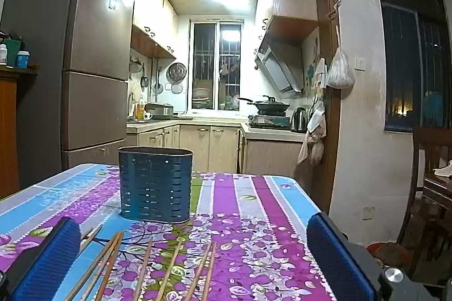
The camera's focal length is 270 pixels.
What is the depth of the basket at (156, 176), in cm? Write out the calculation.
Physical span ~ 14.0 cm
Edge pixels: (120, 183), (190, 186)
Apparent span = sqrt((190 - 120)**2 + (186 - 183)**2) = 70 px
Depth = focal length * physical span / apparent span = 270 * 14.0 / 70 = 54.0 cm
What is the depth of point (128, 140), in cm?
205.0
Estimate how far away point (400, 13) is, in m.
1.432
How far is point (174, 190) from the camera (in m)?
0.517
